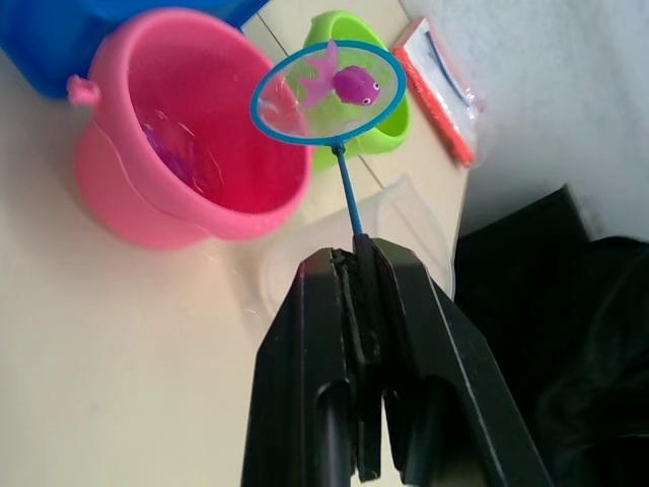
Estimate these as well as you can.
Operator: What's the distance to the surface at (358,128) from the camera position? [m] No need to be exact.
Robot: I'd estimate 0.19 m.
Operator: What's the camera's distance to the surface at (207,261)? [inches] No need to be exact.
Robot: Approximately 10 in.
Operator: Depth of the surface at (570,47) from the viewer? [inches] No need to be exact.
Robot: The depth is 30 in.
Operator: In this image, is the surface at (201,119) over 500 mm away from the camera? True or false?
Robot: false
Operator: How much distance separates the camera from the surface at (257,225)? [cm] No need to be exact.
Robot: About 20 cm from the camera.
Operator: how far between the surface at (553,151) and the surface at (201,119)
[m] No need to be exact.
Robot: Best guess: 0.93 m.
